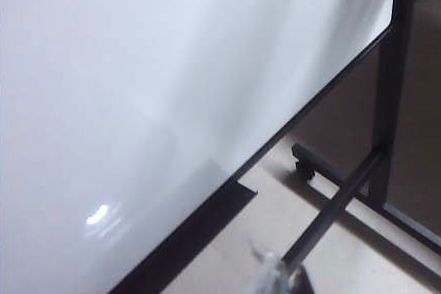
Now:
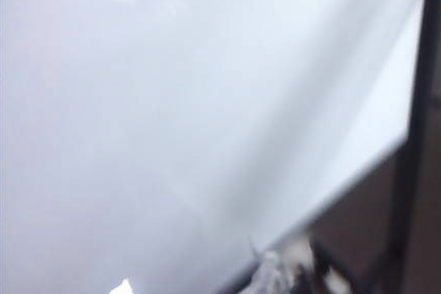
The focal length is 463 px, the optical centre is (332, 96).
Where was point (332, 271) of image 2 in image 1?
[317, 176]
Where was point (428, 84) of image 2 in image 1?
out of view
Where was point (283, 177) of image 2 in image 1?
[255, 85]
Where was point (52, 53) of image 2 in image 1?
out of view
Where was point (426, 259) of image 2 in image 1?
[411, 154]
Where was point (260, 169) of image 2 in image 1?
[224, 78]
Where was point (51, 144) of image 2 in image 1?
out of view
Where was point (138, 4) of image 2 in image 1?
out of view
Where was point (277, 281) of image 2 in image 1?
on the gripper
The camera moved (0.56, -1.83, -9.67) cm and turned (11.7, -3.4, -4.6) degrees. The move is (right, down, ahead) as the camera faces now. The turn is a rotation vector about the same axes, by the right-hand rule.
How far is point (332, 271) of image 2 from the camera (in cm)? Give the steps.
Match in image 1: (317, 176)
Lens distortion: small
Corrected for the turn = (317, 176) rotated by (-11.7, 3.4, 4.6) degrees = (334, 278)
Parallax in y = 278 − 271 = 7 px, too small to triangulate
Depth ≈ 133.5 cm
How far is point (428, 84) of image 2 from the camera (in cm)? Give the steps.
Match in image 1: out of view, so can't triangulate
Depth ≈ 71.6 cm
